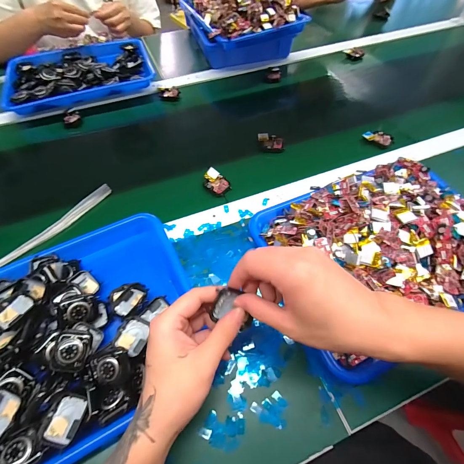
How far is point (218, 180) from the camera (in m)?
0.46
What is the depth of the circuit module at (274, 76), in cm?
68.1
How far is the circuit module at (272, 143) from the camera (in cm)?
53.8
